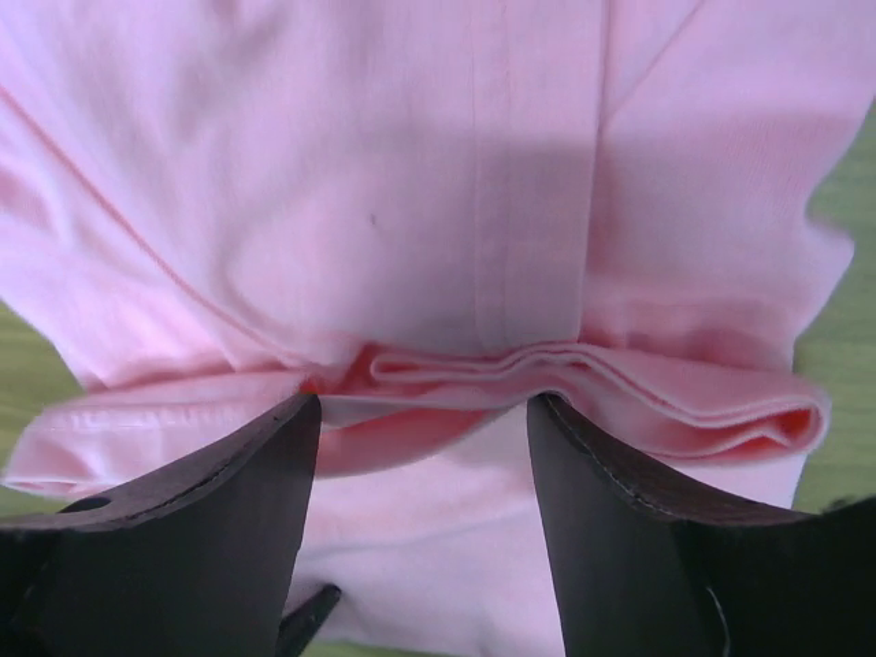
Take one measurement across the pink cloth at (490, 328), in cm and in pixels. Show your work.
Physical span ≈ 21.3 cm
Edge pixels: (39, 328), (804, 328)
Apparent span = 804 − 39 = 765 px
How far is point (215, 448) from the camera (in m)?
0.101
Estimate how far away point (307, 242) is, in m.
0.128
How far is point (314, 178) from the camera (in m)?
0.119
